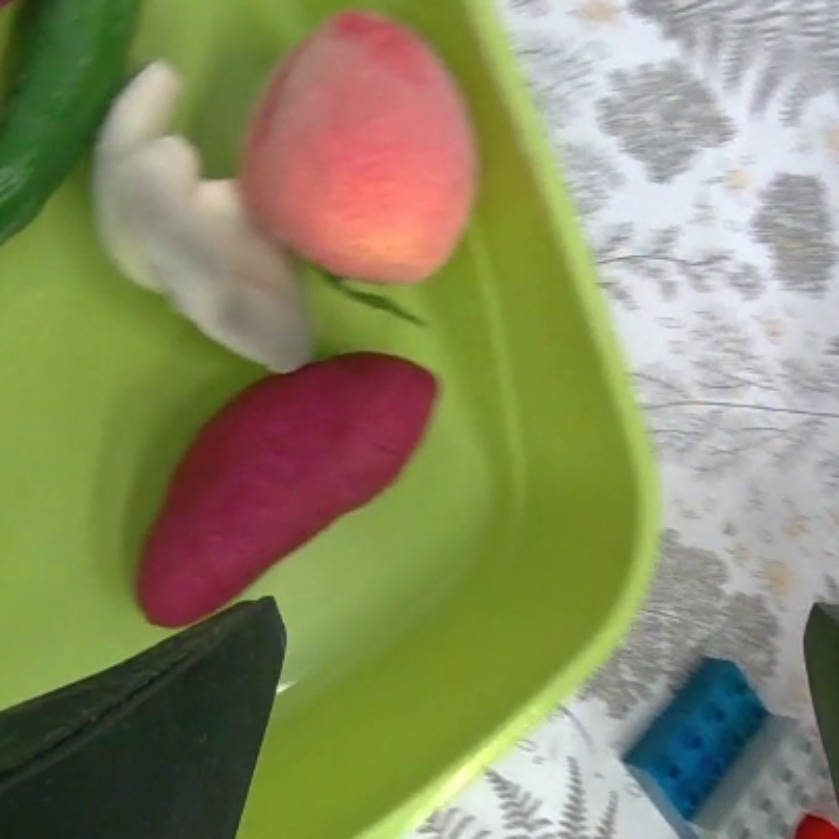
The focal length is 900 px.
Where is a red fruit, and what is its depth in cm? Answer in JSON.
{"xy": [300, 451], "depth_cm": 26.3}
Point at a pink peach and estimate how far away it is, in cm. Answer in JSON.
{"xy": [356, 177], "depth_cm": 24.1}
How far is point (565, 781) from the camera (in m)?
0.367
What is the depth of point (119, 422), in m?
0.281
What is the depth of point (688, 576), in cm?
40.2
